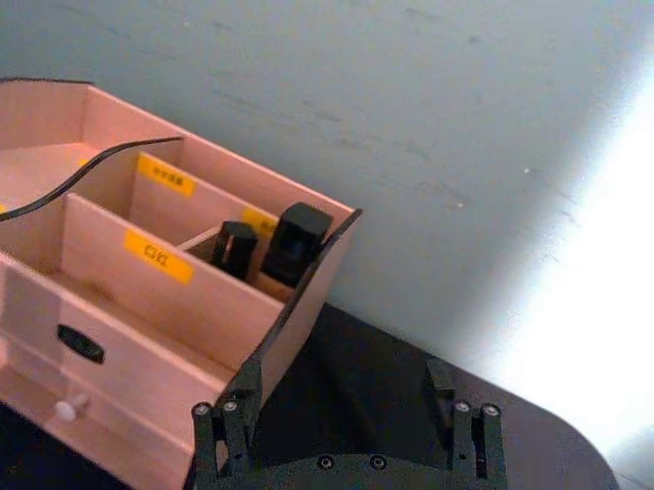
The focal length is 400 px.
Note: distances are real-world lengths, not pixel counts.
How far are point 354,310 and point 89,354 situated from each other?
298 mm

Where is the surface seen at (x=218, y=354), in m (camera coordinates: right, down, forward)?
(-0.068, 0.070, 0.255)

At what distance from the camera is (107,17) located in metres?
0.412

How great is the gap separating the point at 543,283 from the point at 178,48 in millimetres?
432

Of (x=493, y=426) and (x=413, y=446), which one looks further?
(x=413, y=446)

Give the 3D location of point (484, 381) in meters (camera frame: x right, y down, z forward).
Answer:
(0.168, 0.143, 0.420)

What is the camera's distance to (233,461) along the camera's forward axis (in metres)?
0.115

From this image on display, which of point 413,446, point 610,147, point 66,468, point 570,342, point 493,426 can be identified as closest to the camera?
point 493,426

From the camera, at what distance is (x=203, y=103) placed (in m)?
0.417

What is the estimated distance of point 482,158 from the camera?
36.4cm

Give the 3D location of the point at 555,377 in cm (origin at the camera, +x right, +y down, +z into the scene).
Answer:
(24.6, 14.1, 42.5)

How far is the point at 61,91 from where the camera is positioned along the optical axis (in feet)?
1.105

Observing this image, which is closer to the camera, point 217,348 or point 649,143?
point 217,348

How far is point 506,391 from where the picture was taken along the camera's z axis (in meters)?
0.419

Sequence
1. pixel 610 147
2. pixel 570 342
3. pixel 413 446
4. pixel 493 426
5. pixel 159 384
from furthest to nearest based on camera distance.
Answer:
pixel 570 342 > pixel 610 147 > pixel 413 446 > pixel 159 384 > pixel 493 426

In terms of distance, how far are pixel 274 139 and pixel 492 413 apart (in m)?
0.339

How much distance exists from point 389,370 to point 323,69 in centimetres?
28.8

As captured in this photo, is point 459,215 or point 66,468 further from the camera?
point 459,215

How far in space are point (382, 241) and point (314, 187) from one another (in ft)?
0.297

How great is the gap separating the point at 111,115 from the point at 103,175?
0.113 meters

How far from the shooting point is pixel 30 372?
0.238 m

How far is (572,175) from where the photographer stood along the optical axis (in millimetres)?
350

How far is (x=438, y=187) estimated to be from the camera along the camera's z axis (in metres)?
0.384
